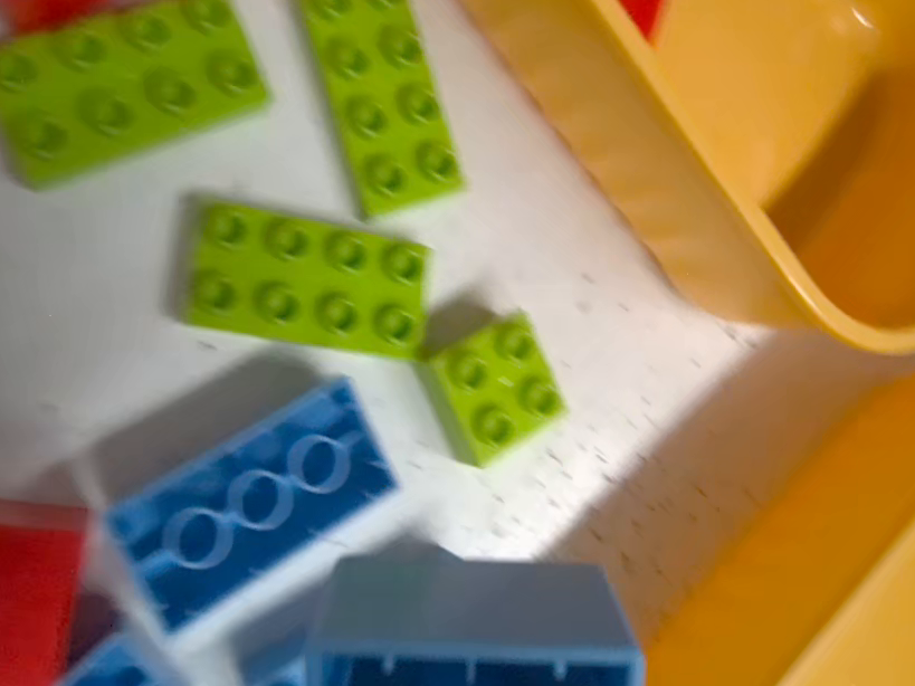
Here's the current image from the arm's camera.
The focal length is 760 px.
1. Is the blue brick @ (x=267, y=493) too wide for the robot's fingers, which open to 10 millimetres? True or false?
True.
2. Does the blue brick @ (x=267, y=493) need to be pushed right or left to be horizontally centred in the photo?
Right.
